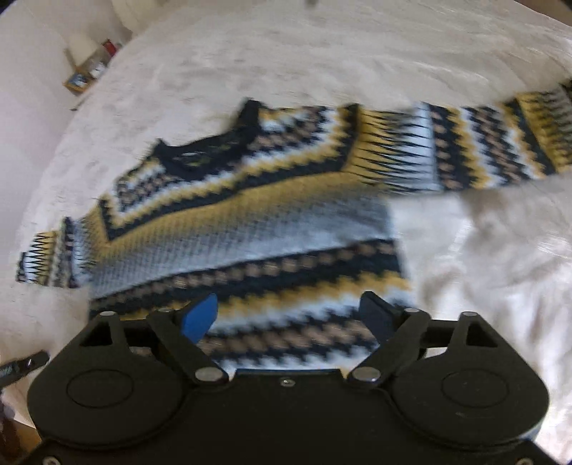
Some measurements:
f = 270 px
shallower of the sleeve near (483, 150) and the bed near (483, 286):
The bed.
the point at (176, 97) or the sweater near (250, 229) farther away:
The point at (176, 97).
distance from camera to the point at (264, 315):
0.218m.
